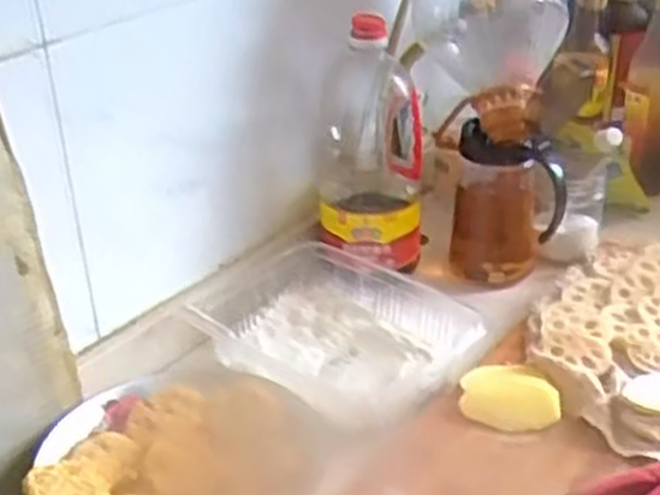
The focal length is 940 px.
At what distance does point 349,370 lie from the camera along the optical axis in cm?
82.2

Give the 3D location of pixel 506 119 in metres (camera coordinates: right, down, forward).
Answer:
(0.160, -0.116, 0.850)

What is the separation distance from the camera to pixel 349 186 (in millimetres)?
932

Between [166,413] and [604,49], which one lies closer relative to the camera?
[166,413]

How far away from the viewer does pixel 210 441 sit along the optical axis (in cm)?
67.8

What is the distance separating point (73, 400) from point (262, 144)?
0.312 m

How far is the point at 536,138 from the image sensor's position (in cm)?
84.7

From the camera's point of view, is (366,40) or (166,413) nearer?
(166,413)

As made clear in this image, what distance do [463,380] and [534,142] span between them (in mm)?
237

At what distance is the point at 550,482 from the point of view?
0.666 metres

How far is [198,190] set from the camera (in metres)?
0.877

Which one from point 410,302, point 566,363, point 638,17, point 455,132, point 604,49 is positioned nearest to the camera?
point 566,363

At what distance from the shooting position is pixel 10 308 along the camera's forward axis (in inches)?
25.27

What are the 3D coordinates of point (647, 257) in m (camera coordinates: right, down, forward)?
(0.306, 0.010, 0.900)

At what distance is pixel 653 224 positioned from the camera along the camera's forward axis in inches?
40.33

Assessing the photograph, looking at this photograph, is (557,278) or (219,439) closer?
(219,439)

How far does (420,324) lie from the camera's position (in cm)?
82.6

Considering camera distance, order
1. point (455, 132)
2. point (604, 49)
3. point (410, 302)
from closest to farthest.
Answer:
1. point (410, 302)
2. point (455, 132)
3. point (604, 49)

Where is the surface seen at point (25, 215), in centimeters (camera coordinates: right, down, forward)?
(-20.3, -2.1, 62.8)

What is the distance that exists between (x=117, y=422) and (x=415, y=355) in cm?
26.1

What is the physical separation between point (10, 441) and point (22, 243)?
14.6 centimetres

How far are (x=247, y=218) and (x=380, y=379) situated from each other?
21.7 centimetres

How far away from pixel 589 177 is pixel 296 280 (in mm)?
303
